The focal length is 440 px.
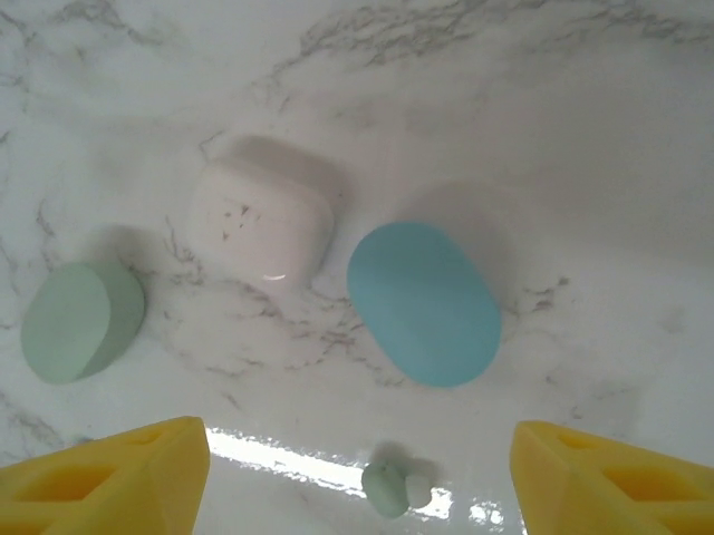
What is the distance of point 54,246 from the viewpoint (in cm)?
22.1

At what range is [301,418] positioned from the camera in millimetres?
187

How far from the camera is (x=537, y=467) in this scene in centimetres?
8.0

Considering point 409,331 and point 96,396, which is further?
point 96,396

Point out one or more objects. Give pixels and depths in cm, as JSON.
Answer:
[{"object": "green case", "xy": [81, 321], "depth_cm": 18.8}, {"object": "white case", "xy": [262, 223], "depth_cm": 16.3}]

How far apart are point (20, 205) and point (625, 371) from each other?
288mm

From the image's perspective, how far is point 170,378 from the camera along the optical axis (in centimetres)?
20.5

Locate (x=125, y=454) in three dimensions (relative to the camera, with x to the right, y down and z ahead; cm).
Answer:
(-3.9, 3.1, 7.2)

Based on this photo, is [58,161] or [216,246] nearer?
[216,246]

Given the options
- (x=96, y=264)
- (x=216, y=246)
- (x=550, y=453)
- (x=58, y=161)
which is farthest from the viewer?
(x=58, y=161)

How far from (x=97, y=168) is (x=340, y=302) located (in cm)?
13.8

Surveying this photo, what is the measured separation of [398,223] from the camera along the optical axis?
14.7 centimetres

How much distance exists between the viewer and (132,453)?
7.2 cm

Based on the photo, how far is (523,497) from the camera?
86mm

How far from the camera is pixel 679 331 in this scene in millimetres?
145

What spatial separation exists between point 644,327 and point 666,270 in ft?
0.067

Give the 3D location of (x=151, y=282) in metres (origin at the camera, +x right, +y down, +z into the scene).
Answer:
(-0.098, 0.007, 0.205)

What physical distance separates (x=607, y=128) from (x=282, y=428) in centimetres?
17.2
